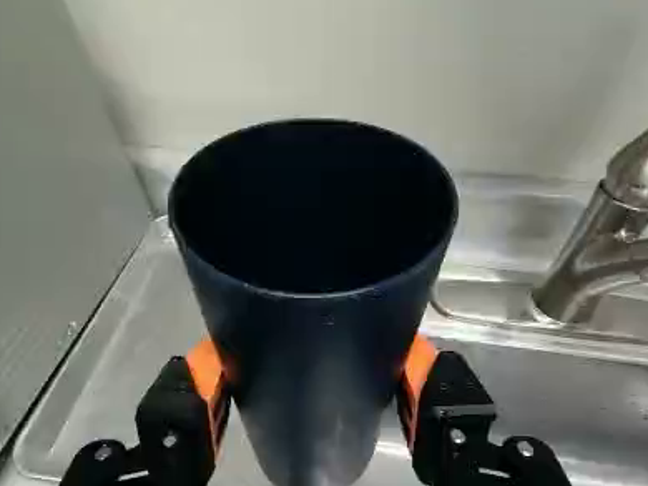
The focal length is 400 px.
what is distance of the surface at (529, 342) to the camera
Report lengths in meters.

0.413 m

Is the surface at (590, 455) less than 0.7 m from the camera?

yes

I'd like the distance from the camera to the metal tray at (137, 332). Report lengths in meters.

0.423 m

What's the camera depth reading for the surface at (143, 150), in meters?

0.504 m

For the surface at (416, 84) and the surface at (474, 438), whose distance to the camera is larger?

the surface at (416, 84)

How far into the scene is the surface at (2, 212), counting from the camera, in meters?

0.293 m

